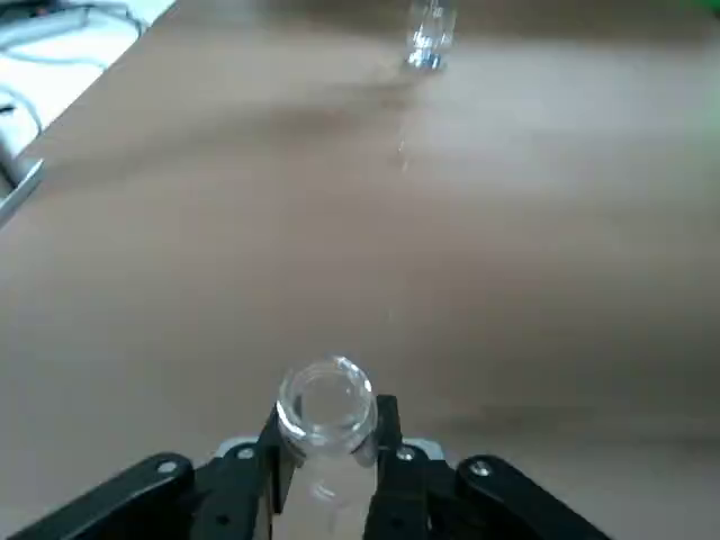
How far is point 504,366 from where the picture was taken?
=> ~0.253 meters
Could you estimate how far point 399,89 is from the camera?
=> ~0.513 meters
Does point 496,284 sit beyond the 0.7 meters mark from the camera? Answer yes or no.
=> No
